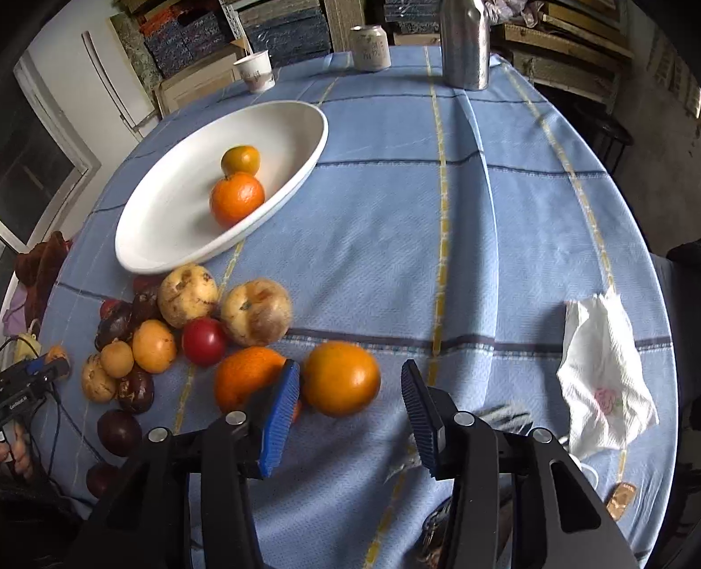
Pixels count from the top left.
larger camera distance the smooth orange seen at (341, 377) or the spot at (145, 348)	spot at (145, 348)
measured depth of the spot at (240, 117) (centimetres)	29.1
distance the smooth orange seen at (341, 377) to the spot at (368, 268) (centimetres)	8.5
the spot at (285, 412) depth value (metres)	0.086
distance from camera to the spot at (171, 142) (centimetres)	40.9
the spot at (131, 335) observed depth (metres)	0.158
